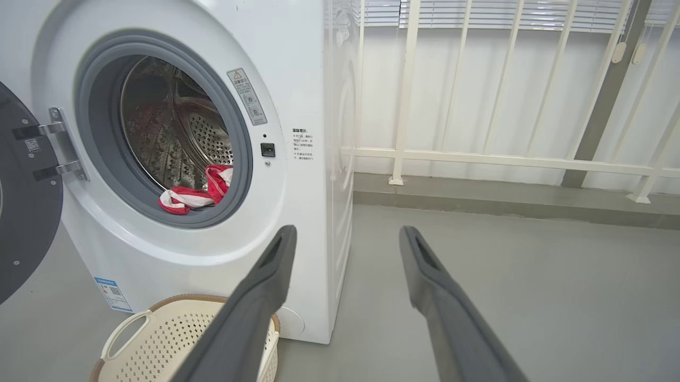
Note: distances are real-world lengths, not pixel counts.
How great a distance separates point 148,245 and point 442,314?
67.7 centimetres

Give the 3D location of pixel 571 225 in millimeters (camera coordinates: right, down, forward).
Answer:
(1085, 57, 1172)

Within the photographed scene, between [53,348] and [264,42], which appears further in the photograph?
[53,348]

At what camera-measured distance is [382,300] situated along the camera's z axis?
0.79m

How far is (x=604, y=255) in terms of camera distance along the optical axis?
962mm

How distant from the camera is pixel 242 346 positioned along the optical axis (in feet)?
0.20

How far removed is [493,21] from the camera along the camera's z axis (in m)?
1.09

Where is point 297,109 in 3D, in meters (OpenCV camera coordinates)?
(-0.061, -0.151, 0.376)

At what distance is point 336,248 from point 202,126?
62.3 cm

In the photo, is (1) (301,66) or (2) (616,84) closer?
(1) (301,66)

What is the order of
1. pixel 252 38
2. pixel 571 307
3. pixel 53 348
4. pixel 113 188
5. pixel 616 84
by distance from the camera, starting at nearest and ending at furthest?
pixel 252 38
pixel 113 188
pixel 53 348
pixel 571 307
pixel 616 84

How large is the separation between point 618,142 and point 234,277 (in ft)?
5.23

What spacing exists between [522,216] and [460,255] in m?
0.52

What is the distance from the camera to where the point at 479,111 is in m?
1.29

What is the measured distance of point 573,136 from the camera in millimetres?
1217

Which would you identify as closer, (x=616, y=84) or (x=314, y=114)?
(x=314, y=114)

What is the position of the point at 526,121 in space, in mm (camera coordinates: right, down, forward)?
(929, -456, 1260)

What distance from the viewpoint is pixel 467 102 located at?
1.29 m

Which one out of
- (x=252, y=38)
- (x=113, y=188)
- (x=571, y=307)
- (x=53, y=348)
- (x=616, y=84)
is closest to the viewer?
(x=252, y=38)

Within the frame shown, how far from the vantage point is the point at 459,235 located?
1105 mm

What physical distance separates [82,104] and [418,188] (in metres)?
1.28

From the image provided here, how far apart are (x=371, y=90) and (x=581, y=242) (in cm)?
118.4

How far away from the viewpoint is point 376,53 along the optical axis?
4.171ft
